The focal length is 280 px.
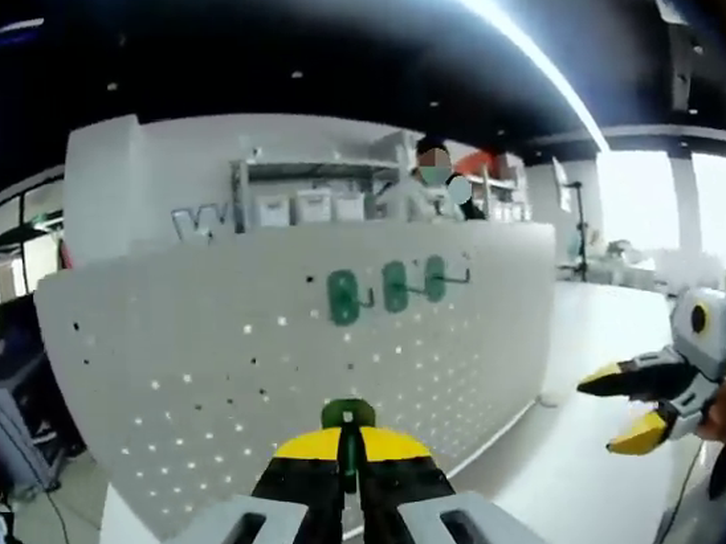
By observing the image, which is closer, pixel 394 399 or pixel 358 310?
pixel 358 310

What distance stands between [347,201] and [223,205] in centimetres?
113.0

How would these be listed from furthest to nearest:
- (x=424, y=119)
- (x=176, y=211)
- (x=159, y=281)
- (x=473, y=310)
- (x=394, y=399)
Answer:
(x=424, y=119) → (x=176, y=211) → (x=473, y=310) → (x=394, y=399) → (x=159, y=281)

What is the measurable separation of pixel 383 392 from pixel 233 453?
0.147 meters

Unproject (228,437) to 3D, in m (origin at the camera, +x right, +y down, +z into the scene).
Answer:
(-0.103, 0.126, 0.172)

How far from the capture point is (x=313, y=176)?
2.498 meters

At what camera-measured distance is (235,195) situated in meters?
2.332

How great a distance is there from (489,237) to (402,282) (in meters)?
0.151

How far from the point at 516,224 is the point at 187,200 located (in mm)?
2559

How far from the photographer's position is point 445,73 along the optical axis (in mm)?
2253

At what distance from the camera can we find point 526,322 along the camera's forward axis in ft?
1.332

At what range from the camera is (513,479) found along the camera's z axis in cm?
29.5

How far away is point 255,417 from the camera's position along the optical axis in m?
0.184

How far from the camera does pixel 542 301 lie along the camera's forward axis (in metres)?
0.442

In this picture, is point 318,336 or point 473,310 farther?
point 473,310

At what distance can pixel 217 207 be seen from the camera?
89.28 inches

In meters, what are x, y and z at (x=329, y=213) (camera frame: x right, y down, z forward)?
(-0.254, -0.448, 2.117)

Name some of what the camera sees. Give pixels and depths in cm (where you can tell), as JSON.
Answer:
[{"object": "white table", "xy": [579, 463]}, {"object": "white pegboard", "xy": [249, 371], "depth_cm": 18.2}]
